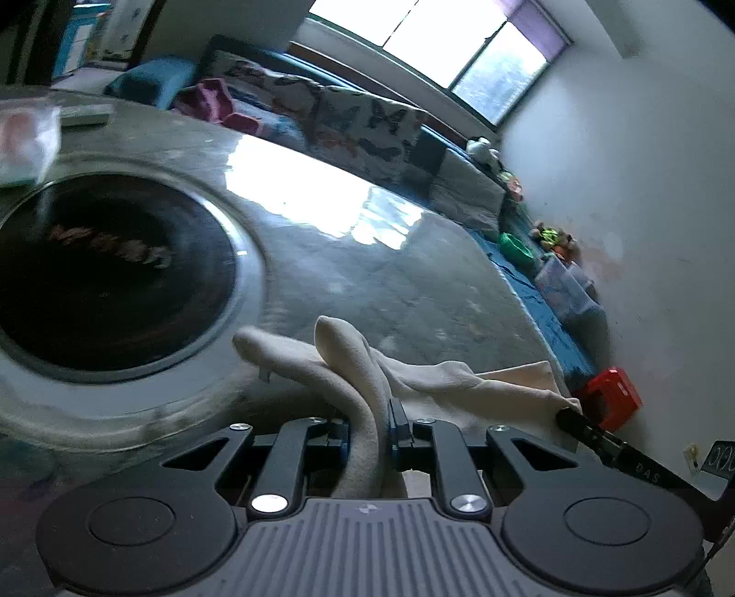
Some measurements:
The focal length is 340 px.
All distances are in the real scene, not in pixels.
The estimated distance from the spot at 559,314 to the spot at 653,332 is 24.4 inches.
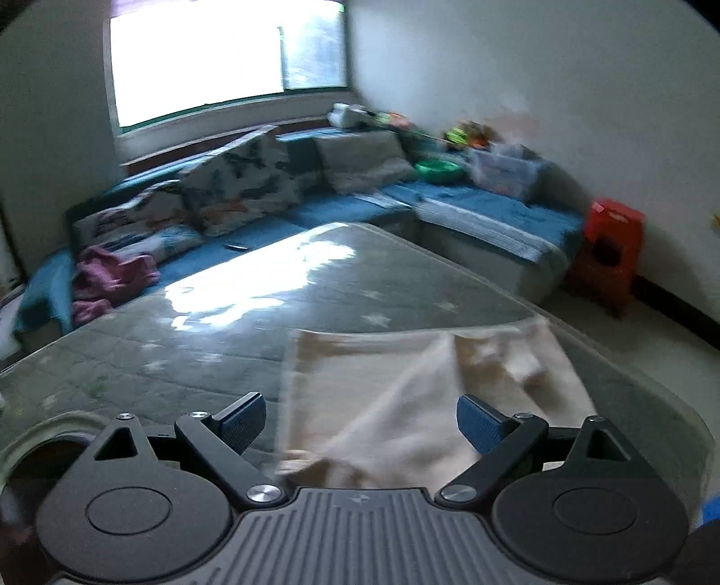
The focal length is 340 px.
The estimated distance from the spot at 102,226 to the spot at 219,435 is 65.5 inches.
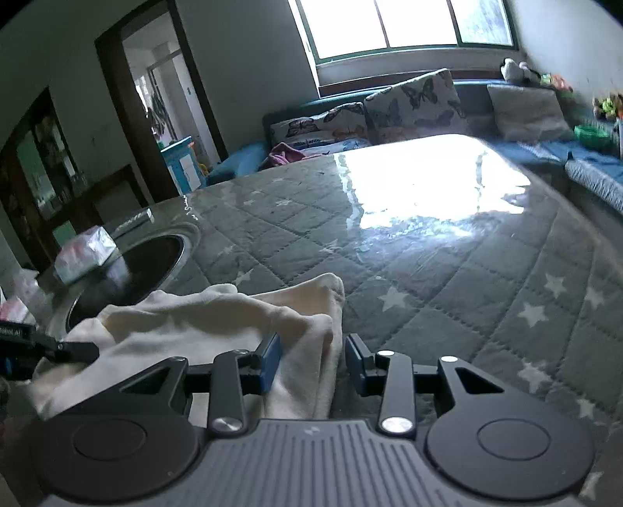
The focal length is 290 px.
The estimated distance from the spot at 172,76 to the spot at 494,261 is 174.2 inches.
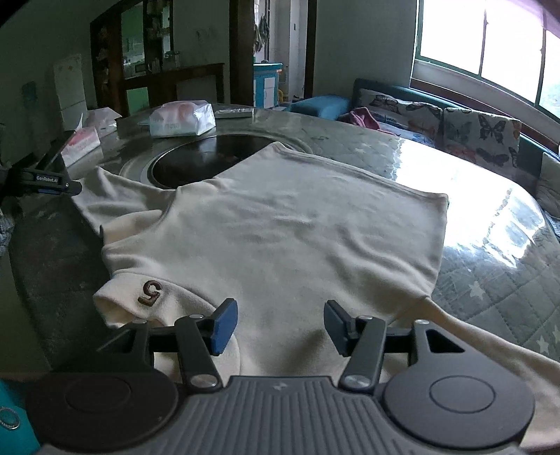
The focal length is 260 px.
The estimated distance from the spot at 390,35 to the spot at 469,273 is 76.7 inches.
